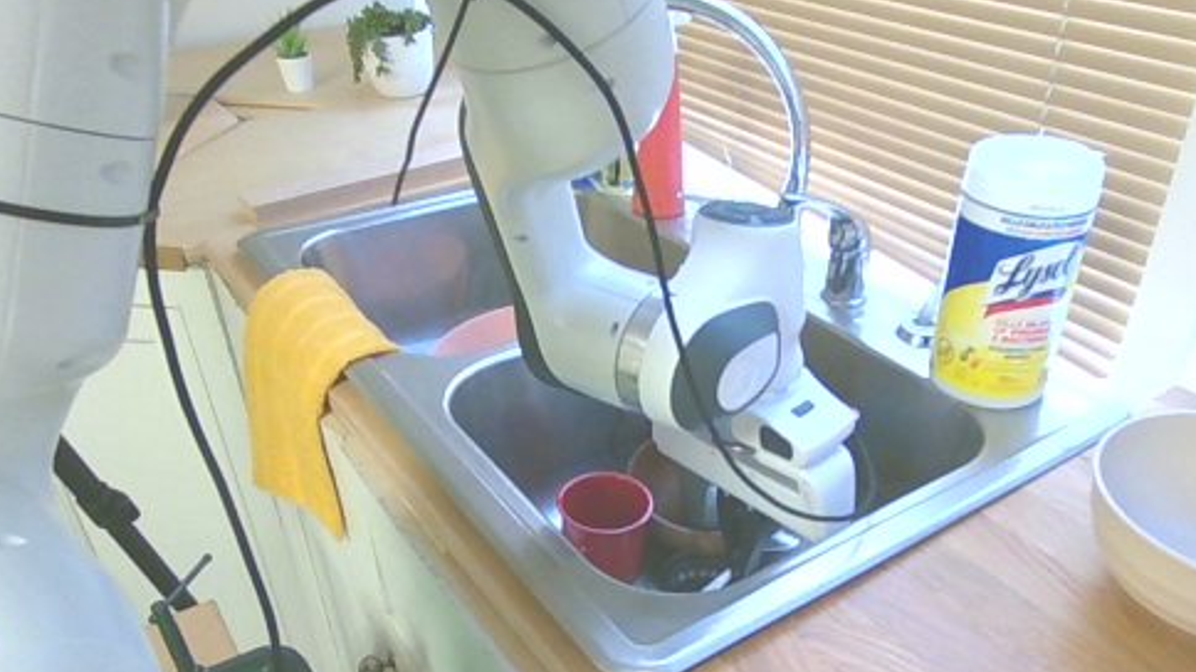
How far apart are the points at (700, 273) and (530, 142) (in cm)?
18.8
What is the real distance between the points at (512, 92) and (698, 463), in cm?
43.5
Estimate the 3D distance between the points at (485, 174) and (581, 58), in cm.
14.3
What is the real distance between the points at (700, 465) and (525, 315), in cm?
23.5
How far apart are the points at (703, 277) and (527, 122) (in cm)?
20.0
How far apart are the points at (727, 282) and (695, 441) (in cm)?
21.3
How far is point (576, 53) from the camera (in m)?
0.44
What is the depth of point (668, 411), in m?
0.64
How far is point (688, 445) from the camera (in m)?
0.84
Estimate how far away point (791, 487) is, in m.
0.76
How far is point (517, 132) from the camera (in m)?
0.48
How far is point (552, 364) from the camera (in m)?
0.69
